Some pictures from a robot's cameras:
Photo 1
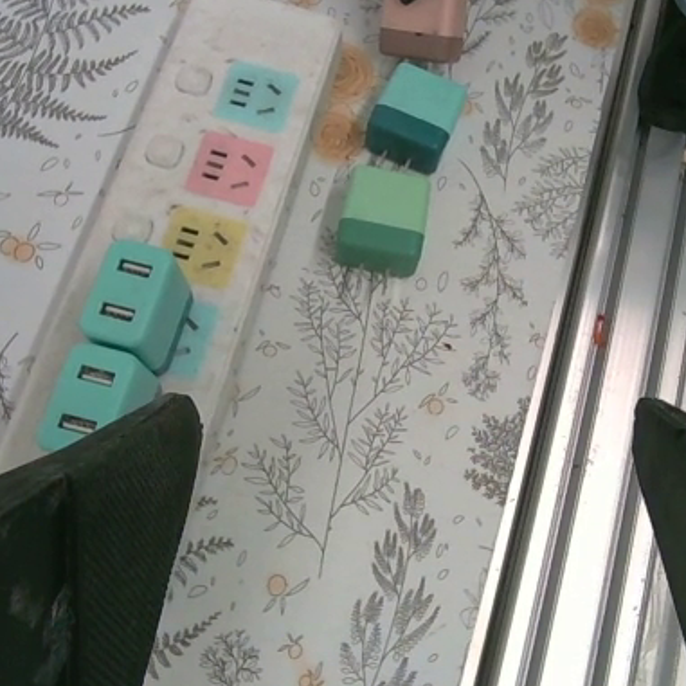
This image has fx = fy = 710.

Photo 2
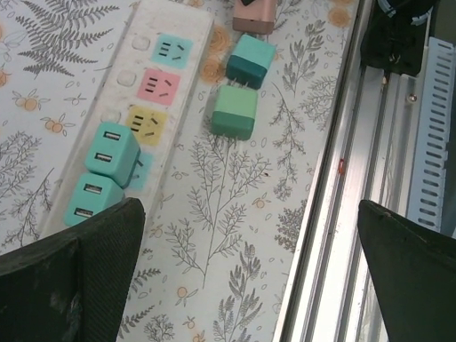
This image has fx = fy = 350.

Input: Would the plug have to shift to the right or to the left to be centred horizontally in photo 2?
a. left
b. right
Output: b. right
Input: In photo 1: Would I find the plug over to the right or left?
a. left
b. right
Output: a. left
